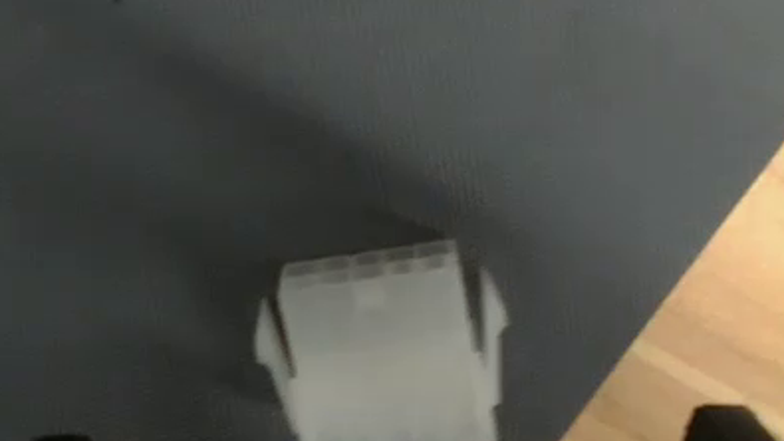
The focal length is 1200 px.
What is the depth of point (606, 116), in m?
0.151
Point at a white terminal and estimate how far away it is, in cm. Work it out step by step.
Position in the image: (386, 352)
Edges: (268, 373), (501, 337)
Span in pixels = √((501 - 268)² + (373 - 337)²) = 236 px
Actual span ≈ 3.1 cm
Distance from the camera = focal length · actual span / span in pixels = 1200 · 3.1 / 236 = 15.8 cm
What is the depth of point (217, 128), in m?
0.153
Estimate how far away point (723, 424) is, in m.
0.164
